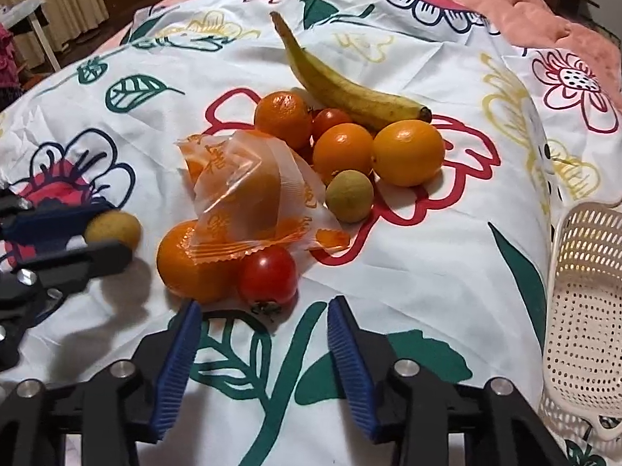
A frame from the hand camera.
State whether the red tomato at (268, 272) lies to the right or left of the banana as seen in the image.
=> left
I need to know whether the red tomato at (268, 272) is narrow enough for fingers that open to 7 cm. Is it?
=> Yes
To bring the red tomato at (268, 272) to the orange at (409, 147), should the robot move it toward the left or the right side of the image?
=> right
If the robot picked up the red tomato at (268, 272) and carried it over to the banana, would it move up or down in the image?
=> up
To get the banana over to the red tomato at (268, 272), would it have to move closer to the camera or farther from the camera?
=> closer
